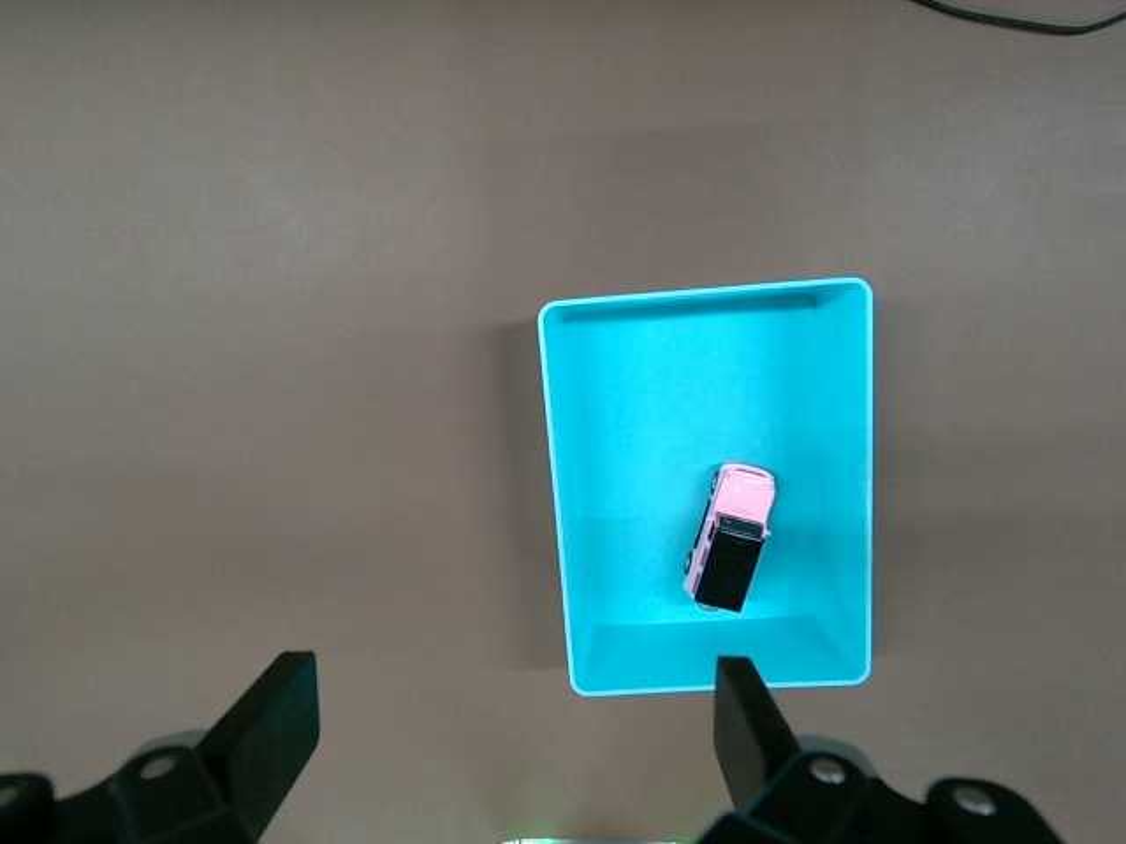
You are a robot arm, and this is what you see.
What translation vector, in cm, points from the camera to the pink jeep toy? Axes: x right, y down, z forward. (13.0, 11.5, 57.0)
